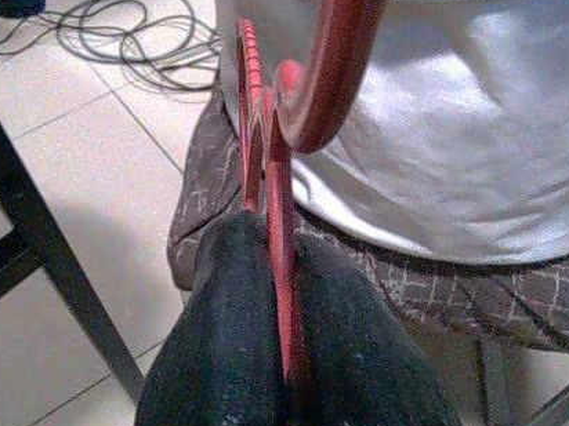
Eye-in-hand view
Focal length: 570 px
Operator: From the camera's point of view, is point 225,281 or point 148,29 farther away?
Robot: point 148,29
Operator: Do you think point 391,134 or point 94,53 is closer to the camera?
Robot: point 391,134
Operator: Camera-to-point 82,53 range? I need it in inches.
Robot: 50
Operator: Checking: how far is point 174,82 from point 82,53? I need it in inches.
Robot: 10
